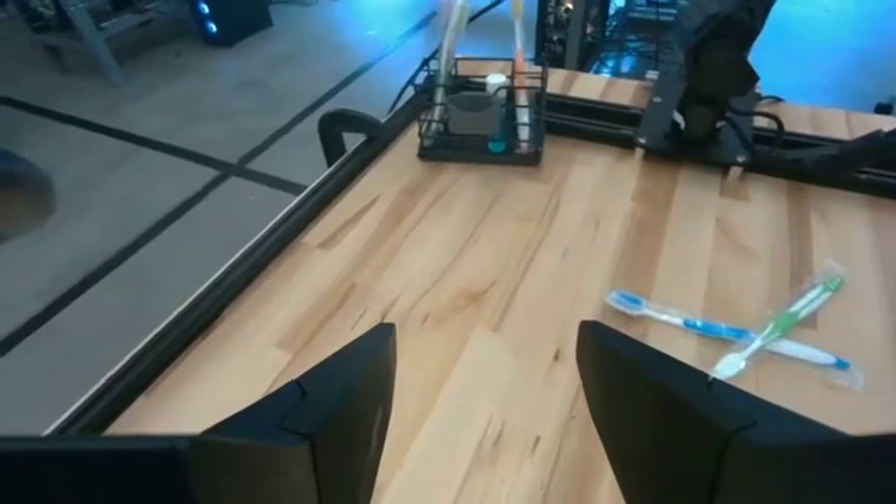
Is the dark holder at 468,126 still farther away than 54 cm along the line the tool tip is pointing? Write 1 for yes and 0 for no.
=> 0
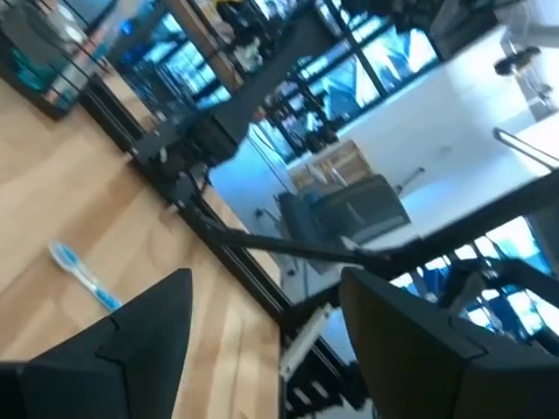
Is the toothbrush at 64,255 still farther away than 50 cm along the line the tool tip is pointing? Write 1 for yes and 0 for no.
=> 0
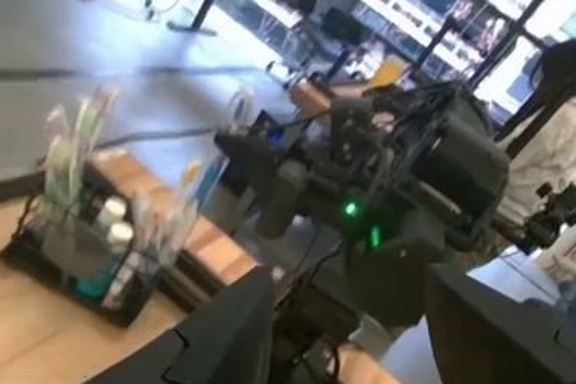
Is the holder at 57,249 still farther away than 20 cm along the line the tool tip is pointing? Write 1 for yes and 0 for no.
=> 1
